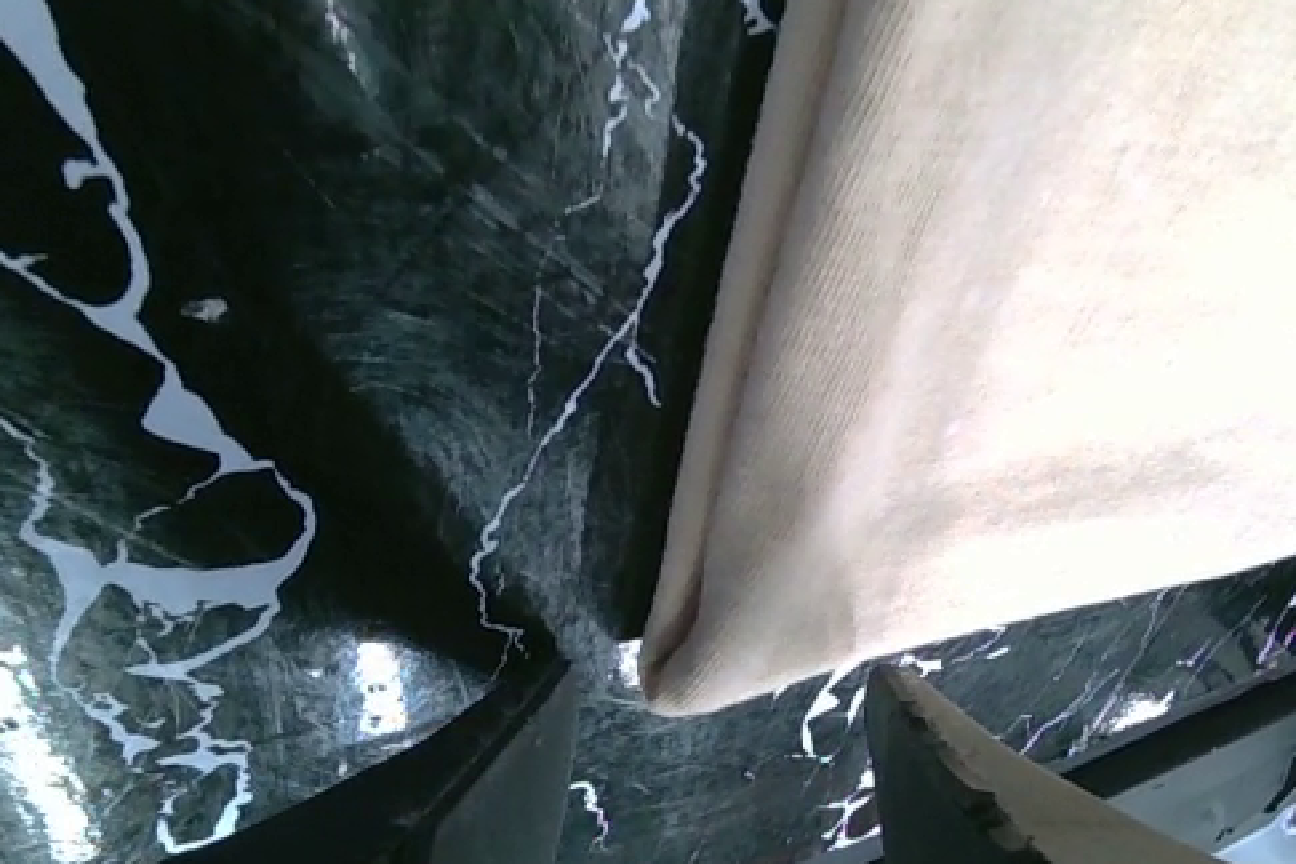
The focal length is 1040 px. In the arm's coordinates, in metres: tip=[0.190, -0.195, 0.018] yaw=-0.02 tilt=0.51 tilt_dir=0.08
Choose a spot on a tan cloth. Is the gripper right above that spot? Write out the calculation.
Tan cloth: pixel (1150, 273)
Where the gripper would land: (710, 685)
Gap right in the image ~ 0.068 m
Gap up in the image ~ 0.046 m
Image right, in the arm's axes = (cos(yaw), sin(yaw)) = (cos(-0.02), sin(-0.02)) = (1.000, -0.020)
Image up, in the arm's axes = (-sin(yaw), cos(yaw)) = (0.020, 1.000)
Move = gap right * image right + gap up * image up = 0.068 * (1.000, -0.020) + 0.046 * (0.020, 1.000) = (0.069, 0.045) m
Goal = tip + move = (0.190, -0.195) + (0.069, 0.045) = (0.259, -0.150) m
Length of the move = sqrt(0.069**2 + 0.045**2) = 0.082 m
Lined up (within 0.02 m)? 0.082 >= 0.02, so no
